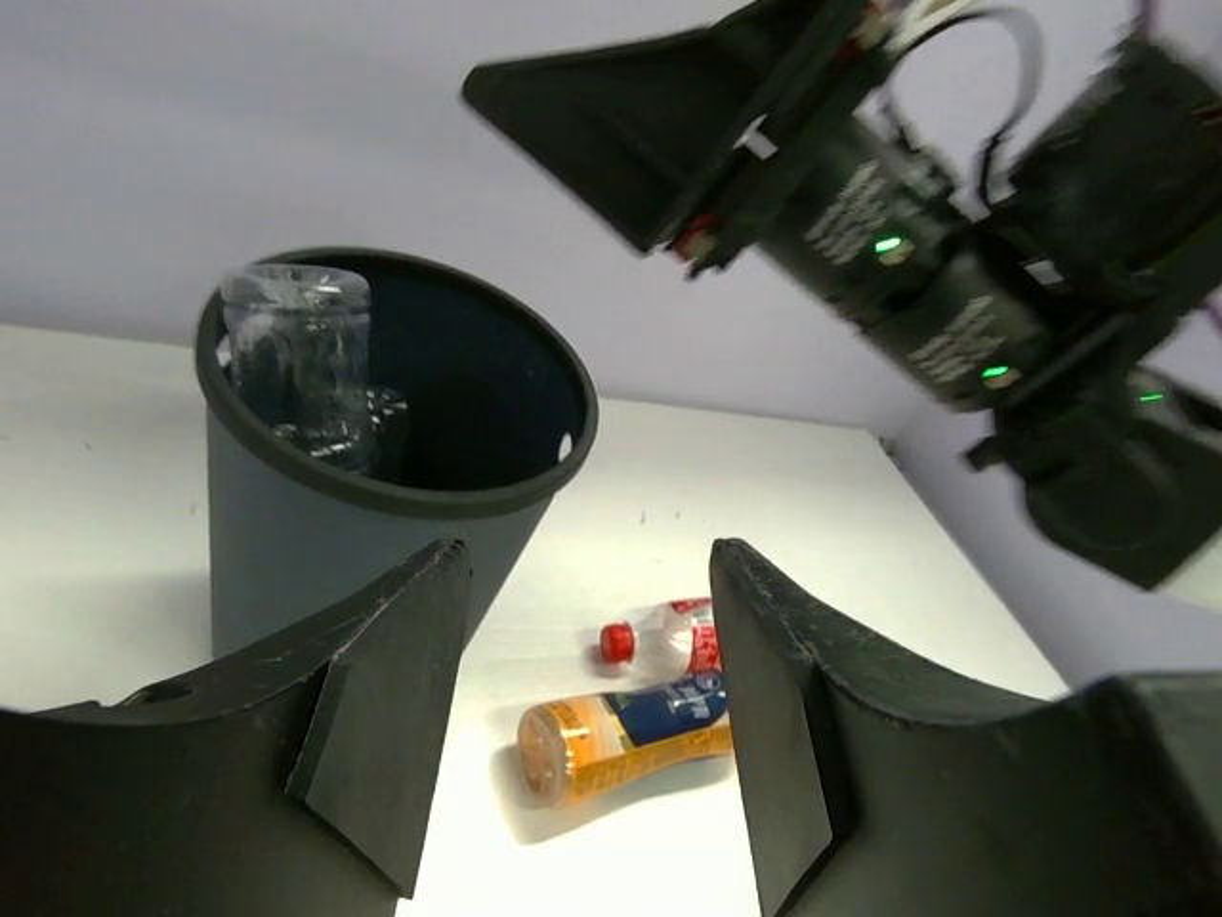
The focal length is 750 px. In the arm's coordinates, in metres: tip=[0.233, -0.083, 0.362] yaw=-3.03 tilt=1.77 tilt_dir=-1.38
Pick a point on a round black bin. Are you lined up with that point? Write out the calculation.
Round black bin: pixel (503, 405)
Going straight down, the gripper lands: below the picture
Gap right in the picture ≈ -0.004 m
Gap up in the picture ≈ 0.267 m
Picture right, in the arm's axes = (cos(yaw), sin(yaw)) = (cos(-3.03), sin(-3.03)) = (-0.994, -0.111)
Picture up, in the arm's axes = (-sin(yaw), cos(yaw)) = (0.111, -0.994)
Move = gap right · picture right + gap up · picture up = -0.004 · (-0.994, -0.111) + 0.267 · (0.111, -0.994) = (0.034, -0.265) m
New position = tip + move = (0.233, -0.083) + (0.034, -0.265) = (0.267, -0.348) m
Length of the move = √(0.034² + (-0.265)²) = 0.267 m
Lined up (within 0.02 m)? 0.267 ≥ 0.02, so no
